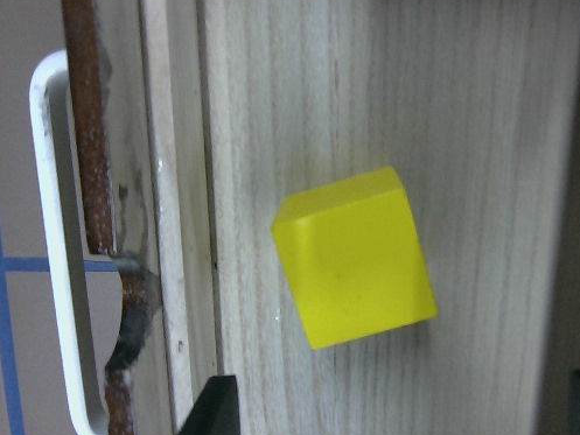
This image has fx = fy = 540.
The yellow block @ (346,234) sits 0.191 m from the camera.
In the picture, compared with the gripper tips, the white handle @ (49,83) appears higher.
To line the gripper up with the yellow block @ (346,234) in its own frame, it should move 0.017 m to the left and 0.038 m up.
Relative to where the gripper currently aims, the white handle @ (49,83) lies 0.123 m to the left and 0.092 m up.
